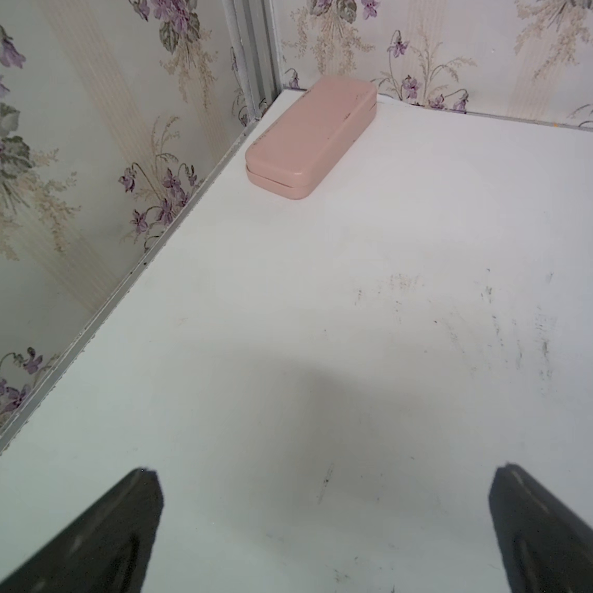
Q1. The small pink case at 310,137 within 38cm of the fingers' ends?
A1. yes

